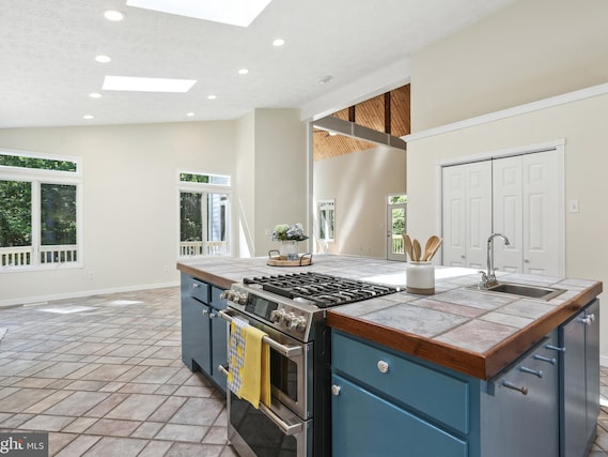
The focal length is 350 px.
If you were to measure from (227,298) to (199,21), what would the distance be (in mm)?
2944

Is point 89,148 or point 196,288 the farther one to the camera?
point 89,148

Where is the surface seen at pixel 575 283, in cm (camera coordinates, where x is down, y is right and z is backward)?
(29, 146, -182)

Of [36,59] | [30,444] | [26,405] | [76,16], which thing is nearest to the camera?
[30,444]

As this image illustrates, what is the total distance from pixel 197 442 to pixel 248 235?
5150mm

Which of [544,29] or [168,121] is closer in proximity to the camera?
[544,29]

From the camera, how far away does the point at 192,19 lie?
342cm

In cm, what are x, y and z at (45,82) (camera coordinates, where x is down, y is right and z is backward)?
(-170, -302, -419)

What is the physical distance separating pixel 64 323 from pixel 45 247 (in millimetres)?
2086

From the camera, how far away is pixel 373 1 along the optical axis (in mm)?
3477

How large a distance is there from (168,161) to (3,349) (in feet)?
13.8

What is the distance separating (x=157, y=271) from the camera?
6884 mm

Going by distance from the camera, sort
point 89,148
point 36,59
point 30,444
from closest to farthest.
point 30,444 → point 36,59 → point 89,148

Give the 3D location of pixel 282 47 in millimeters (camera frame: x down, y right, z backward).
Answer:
(-2211, -258, -4286)

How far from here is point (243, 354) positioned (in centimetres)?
164

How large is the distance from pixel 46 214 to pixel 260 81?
4157 millimetres

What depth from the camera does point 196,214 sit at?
7.41 meters

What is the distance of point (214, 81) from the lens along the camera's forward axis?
509cm

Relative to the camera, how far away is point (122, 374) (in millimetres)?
3010

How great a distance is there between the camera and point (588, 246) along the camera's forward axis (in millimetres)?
3026

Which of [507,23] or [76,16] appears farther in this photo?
[507,23]

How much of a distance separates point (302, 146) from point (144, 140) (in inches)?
118

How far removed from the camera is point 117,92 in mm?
4829
